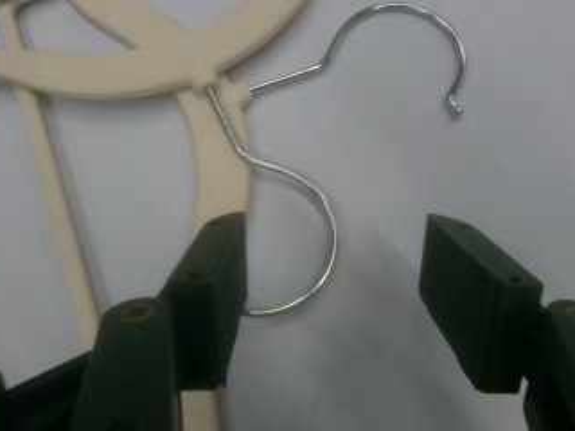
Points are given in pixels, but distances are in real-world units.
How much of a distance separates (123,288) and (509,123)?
14.0 cm

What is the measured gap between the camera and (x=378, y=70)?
139mm

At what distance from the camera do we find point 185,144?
5.36 inches

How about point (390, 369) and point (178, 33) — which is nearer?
point (390, 369)

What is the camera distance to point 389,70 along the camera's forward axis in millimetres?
139

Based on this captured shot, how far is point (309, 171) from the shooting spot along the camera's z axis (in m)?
0.131

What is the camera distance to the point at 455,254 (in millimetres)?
81

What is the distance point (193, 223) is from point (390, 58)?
3.58 inches

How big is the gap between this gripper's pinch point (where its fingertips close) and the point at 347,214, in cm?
1.8

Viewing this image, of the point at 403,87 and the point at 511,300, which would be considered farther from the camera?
the point at 403,87

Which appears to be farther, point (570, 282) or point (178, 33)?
point (178, 33)

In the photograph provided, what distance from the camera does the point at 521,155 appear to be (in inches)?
5.05

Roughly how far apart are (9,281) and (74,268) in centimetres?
2.3

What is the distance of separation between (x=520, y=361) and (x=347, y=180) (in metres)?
0.075

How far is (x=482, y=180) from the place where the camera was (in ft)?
0.416

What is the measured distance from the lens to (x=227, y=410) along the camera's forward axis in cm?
11.4

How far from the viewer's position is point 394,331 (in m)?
0.117

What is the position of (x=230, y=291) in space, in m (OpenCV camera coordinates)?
(-0.011, 0.016, 0.080)

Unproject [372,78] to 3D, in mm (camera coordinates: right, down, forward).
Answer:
(31, -49, 138)

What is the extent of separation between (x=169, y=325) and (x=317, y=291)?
66 millimetres

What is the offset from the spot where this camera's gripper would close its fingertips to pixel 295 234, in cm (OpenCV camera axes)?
(-1.0, 0.0, 1.4)

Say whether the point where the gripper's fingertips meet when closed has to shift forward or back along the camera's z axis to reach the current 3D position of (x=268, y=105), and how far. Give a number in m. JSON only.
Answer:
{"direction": "forward", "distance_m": 0.026}

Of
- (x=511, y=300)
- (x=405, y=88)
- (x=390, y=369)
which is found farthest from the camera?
(x=405, y=88)

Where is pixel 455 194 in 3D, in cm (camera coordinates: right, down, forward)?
(5.5, -0.7, 12.6)

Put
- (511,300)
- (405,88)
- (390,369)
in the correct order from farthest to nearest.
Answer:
1. (405,88)
2. (390,369)
3. (511,300)

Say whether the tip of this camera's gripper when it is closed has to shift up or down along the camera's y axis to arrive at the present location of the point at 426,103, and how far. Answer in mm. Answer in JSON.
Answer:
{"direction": "up", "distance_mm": 46}

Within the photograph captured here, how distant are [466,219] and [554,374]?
0.234 feet
